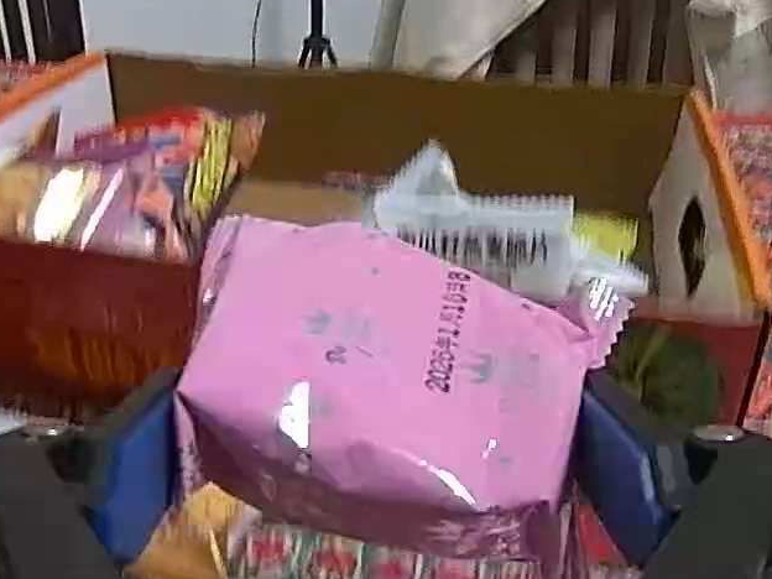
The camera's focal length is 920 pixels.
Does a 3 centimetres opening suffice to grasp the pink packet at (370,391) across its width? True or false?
False
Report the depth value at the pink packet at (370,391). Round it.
12 centimetres
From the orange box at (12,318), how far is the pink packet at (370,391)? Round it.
22 centimetres
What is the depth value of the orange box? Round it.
30 centimetres
